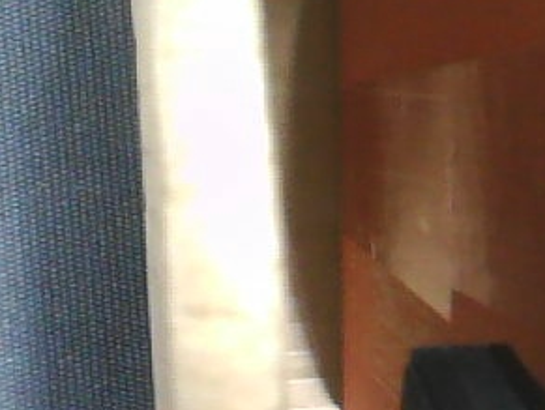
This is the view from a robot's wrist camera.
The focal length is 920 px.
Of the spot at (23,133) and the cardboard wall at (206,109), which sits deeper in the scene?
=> The spot at (23,133)
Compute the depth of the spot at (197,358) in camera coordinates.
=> 7.8 cm
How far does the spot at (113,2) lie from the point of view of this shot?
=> 23.0 cm
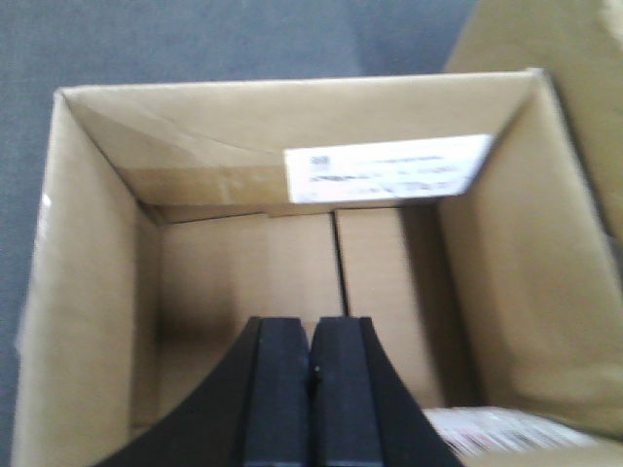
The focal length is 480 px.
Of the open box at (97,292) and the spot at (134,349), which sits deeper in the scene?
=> The spot at (134,349)
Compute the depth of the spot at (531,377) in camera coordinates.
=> 23.9 cm
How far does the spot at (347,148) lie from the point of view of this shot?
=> 23.3 cm
